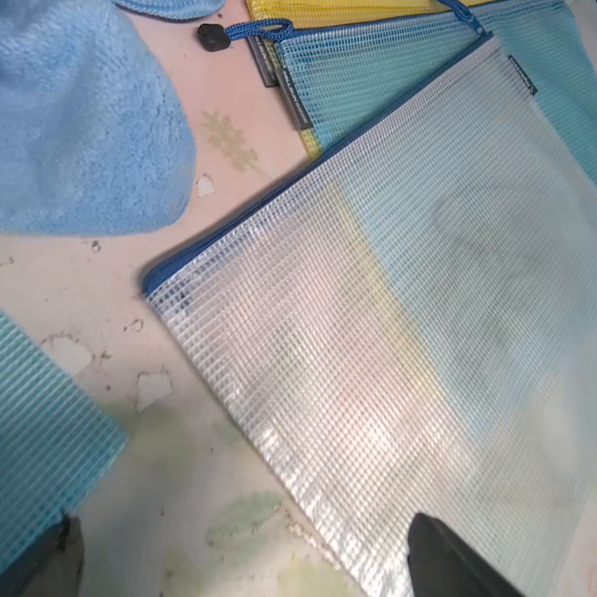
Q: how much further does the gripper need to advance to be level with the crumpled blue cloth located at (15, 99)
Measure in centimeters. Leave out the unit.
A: 9.7
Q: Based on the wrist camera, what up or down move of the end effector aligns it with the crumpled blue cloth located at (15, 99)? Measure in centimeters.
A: 8.7 up
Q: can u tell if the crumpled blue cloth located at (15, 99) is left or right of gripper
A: left
